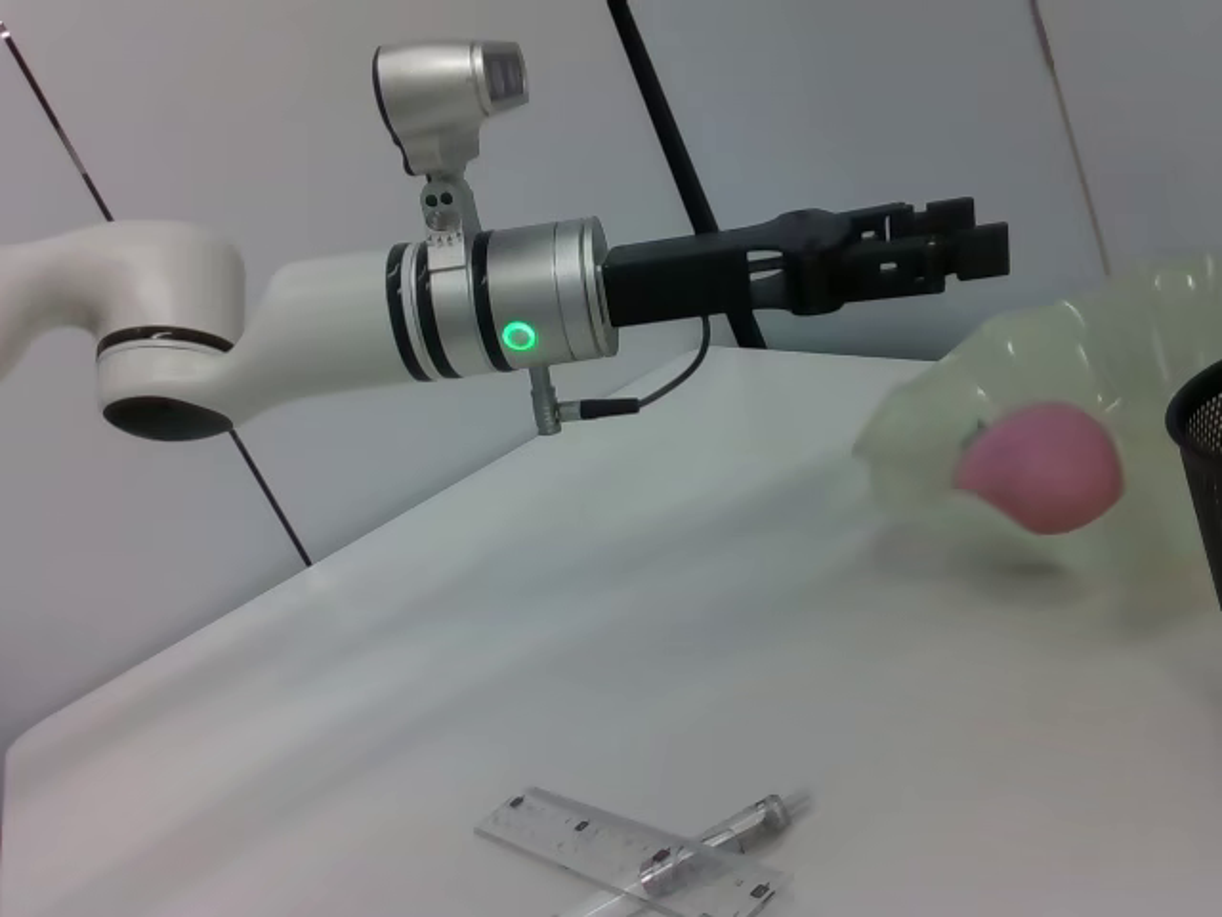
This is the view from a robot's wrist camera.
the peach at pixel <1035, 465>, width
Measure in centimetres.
Roughly 5.5 centimetres.
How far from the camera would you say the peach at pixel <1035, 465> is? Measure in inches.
Around 17.5 inches.
